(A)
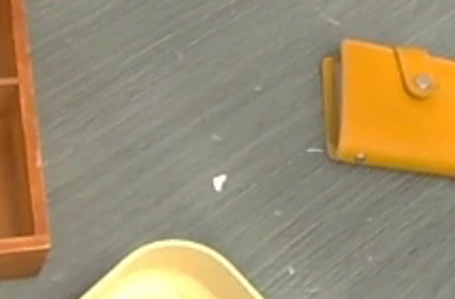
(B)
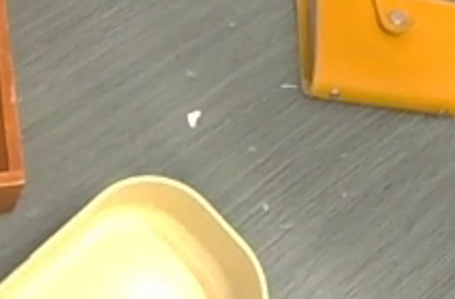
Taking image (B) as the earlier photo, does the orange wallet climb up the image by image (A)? no
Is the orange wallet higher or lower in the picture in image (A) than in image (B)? lower
